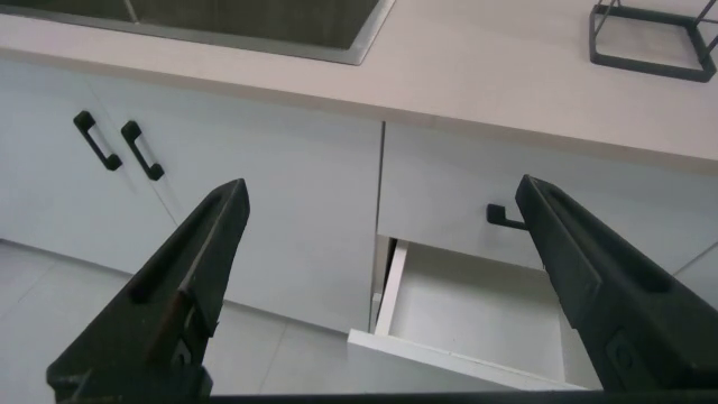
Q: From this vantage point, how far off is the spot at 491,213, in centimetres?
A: 40.9cm.
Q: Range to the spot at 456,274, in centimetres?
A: 66.6cm.
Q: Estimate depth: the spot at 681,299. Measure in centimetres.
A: 7.4cm.
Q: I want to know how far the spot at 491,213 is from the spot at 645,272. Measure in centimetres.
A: 33.7cm.
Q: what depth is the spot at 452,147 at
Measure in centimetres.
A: 35.2cm.
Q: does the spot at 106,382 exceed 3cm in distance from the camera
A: Yes.
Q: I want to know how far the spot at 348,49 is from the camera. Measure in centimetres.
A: 38.0cm.
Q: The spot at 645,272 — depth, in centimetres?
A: 8.3cm.
